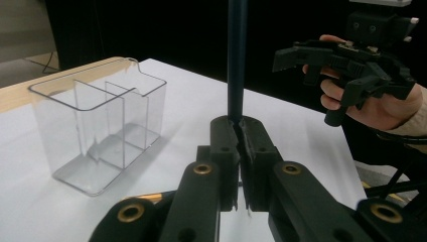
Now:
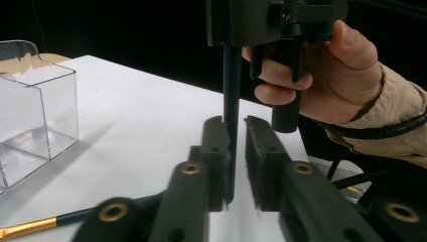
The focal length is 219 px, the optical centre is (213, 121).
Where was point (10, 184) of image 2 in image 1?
[124, 166]
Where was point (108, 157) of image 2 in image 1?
[184, 150]
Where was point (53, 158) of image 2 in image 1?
[146, 149]
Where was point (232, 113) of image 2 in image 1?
moved
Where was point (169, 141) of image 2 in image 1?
hidden
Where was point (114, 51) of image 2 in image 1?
[162, 51]
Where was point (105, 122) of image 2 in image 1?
[176, 120]
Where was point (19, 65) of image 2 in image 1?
[126, 75]
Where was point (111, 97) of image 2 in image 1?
[176, 98]
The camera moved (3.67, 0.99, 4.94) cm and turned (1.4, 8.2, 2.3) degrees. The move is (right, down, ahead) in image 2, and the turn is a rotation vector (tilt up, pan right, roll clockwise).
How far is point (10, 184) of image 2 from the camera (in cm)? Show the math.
Match in image 1: (124, 166)
Lens distortion: small
Without the rotation = (124, 166) rotated by (-1.4, -8.2, -2.3) degrees = (86, 180)
Parallax in x = 86 - 10 = 76 px
Pixels from centre = 86 - 213 = -127 px
Depth = (focal length × move right - pixels from centre × move ahead) / parallax = (219 × 3.67 - (-127) × 4.94) / 76 = (803.73 - (-627.38)) / 76 = 1431.11 / 76 = 18.8 cm
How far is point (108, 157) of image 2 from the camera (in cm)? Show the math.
Match in image 1: (184, 150)
Lens distortion: small
Without the rotation = (184, 150) rotated by (-1.4, -8.2, -2.3) degrees = (152, 158)
Parallax in x = 152 - 108 = 44 px
Pixels from centre = 152 - 213 = -61 px
Depth = (focal length × move right - pixels from centre × move ahead) / parallax = (219 × 3.67 - (-61) × 4.94) / 44 = (803.73 - (-301.34)) / 44 = 1105.07 / 44 = 25.1 cm
